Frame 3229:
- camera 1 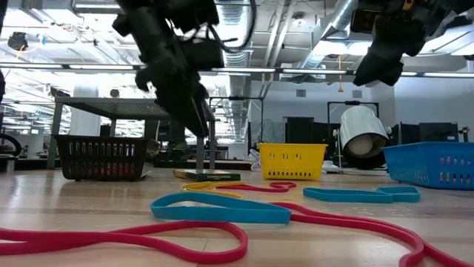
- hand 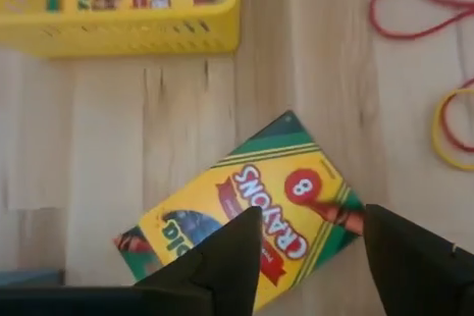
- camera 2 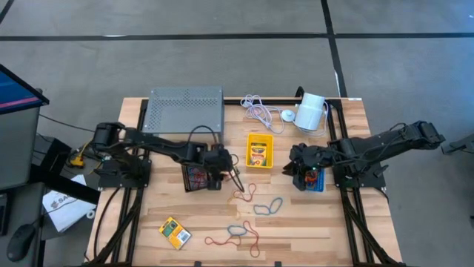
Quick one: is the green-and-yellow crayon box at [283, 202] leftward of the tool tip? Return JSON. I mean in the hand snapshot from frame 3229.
{"estimate": true}
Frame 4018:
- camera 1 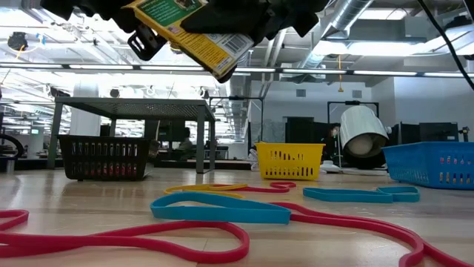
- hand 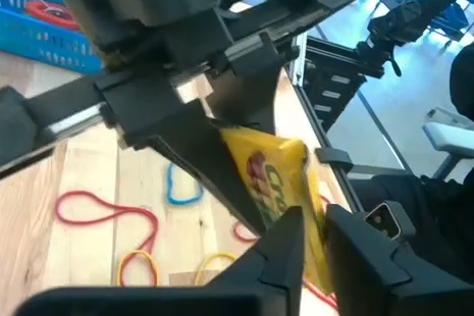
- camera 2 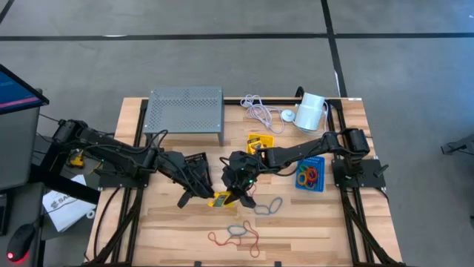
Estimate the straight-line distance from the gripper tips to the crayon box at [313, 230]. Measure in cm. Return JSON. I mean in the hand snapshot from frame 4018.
{"estimate_cm": 0.4}
